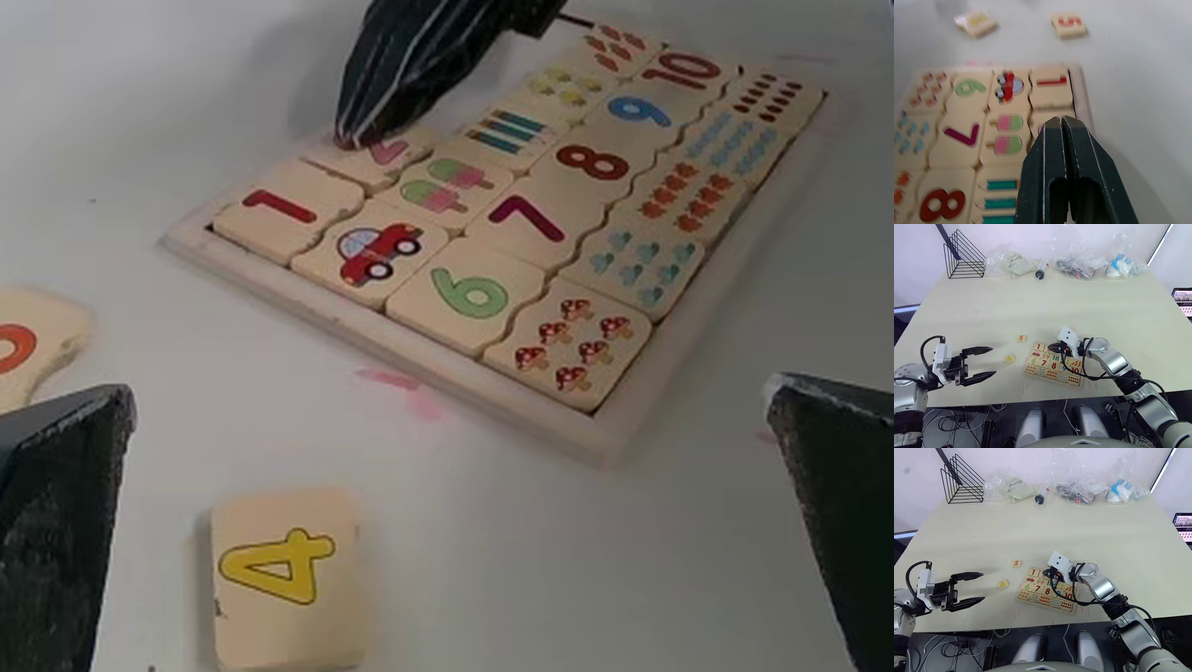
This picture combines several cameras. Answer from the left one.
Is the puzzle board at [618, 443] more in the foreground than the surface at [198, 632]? No
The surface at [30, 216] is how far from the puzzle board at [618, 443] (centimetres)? About 17.6cm.
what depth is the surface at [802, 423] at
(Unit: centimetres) It's about 10.2cm away.
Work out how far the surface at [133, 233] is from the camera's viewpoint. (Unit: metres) Depth: 0.262m.
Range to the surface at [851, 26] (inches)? Close to 15.6in.
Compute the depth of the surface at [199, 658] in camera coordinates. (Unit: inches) I'd say 6.6in.
